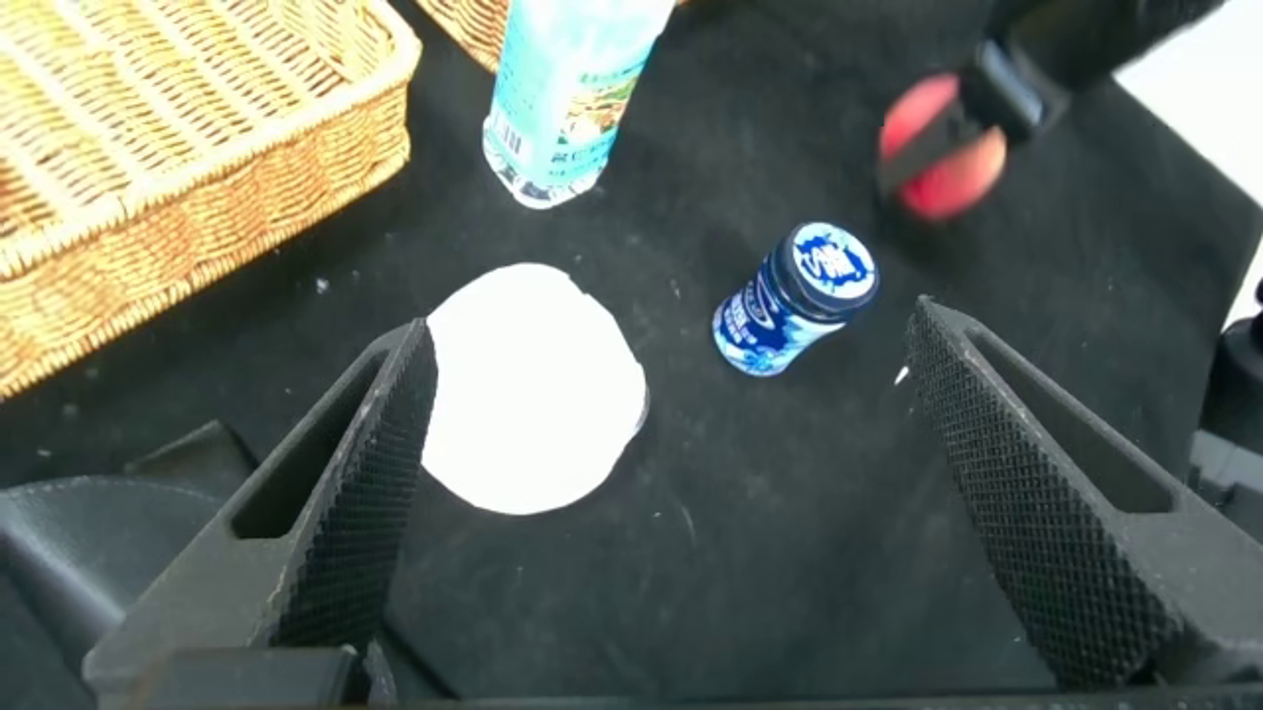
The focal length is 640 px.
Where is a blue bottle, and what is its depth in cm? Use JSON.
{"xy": [814, 284], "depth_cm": 27.5}
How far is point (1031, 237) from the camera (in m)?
0.471
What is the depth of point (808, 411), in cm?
34.1
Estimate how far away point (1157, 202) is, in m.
0.550
